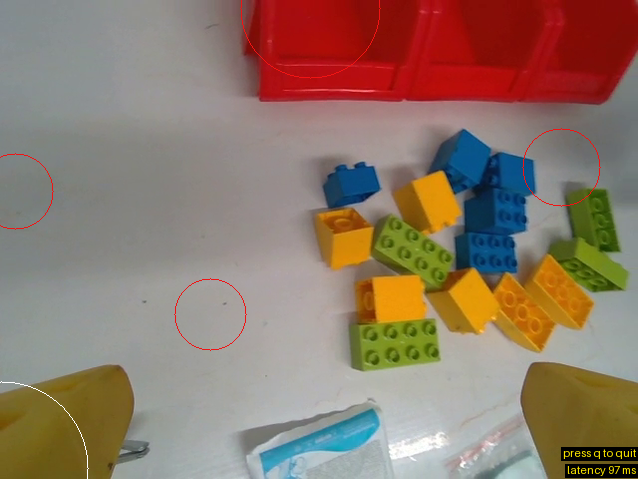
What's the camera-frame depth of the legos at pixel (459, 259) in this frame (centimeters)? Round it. 33 centimeters
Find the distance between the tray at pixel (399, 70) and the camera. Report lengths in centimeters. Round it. 30 centimeters
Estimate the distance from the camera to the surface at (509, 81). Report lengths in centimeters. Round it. 34 centimeters
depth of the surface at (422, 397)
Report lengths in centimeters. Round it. 30 centimeters
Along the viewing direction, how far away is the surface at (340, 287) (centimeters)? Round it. 29 centimeters
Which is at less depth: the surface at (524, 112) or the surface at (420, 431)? the surface at (420, 431)
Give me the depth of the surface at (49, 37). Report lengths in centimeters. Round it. 26 centimeters
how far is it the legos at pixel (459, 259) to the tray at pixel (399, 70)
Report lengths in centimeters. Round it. 16 centimeters
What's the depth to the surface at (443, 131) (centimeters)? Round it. 36 centimeters
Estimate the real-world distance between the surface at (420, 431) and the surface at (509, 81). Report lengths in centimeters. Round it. 30 centimeters
